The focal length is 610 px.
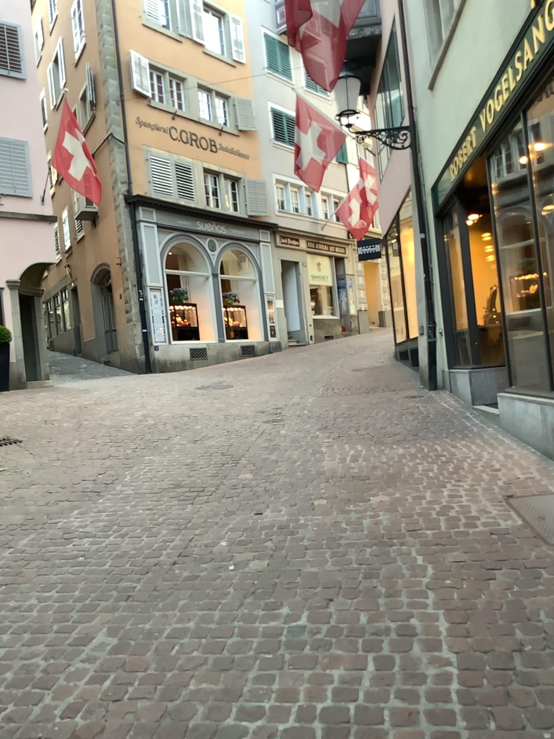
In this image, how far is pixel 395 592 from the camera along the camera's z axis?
2730 millimetres

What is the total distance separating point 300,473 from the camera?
4.95 m

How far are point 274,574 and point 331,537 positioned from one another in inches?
21.3

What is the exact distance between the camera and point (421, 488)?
4.20m

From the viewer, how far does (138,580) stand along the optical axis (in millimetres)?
3180

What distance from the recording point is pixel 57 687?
7.53 ft

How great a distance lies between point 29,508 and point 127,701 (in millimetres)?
2798

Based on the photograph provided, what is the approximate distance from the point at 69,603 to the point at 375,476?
241 cm

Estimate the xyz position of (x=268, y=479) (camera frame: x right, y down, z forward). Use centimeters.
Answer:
(-6, 94, 489)

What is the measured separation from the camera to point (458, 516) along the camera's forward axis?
3.58 metres

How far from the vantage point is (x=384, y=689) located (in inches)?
81.4

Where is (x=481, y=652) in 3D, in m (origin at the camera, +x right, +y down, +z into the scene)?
(0.75, 1.05, 2.21)

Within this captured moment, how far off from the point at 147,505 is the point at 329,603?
2144mm

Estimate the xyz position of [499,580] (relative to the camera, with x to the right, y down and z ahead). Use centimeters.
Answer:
(100, 98, 274)

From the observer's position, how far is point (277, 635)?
8.15ft

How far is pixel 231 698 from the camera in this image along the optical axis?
6.95 ft
